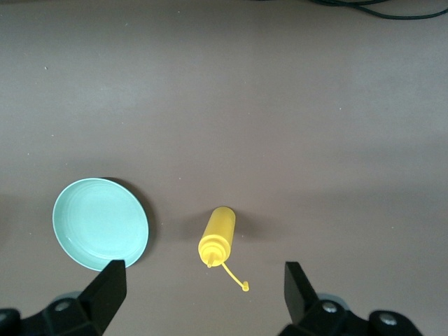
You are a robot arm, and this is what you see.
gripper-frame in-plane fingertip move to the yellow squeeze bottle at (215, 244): Left: 2 mm; down: 72 mm.
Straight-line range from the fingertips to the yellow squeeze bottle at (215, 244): 225 mm.
